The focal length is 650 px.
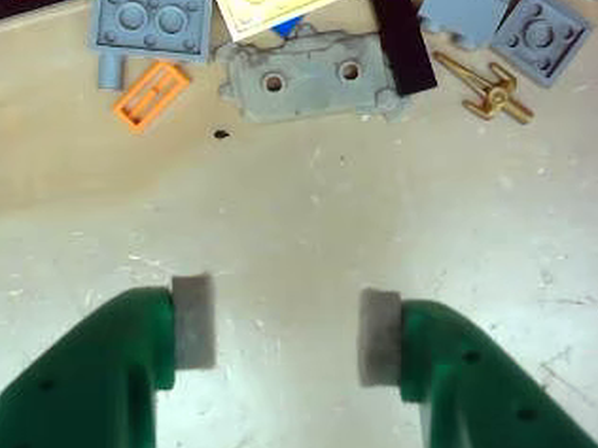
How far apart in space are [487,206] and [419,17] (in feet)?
0.138

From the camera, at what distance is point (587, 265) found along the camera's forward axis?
0.477ft

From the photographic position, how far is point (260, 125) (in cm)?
13.5

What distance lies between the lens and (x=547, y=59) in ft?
0.444

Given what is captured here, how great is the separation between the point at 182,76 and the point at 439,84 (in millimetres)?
53

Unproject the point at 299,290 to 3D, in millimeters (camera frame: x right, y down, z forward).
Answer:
(0, 14, 143)

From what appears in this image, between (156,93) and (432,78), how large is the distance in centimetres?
5.6

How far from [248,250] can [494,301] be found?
5.3 cm

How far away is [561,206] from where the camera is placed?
0.143m

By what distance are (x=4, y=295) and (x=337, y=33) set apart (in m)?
0.089

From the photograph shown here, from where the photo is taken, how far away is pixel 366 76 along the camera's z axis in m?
0.131

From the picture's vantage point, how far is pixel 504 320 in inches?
5.79

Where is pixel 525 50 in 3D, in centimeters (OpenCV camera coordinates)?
(4.6, -3.5, 13.4)

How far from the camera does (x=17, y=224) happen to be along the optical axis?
135 mm

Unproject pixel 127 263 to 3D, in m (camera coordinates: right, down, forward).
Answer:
(-0.036, 0.008, 0.138)

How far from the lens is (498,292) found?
0.478 ft

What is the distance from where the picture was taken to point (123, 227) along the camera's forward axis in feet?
0.449

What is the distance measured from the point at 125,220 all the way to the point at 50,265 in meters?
0.019
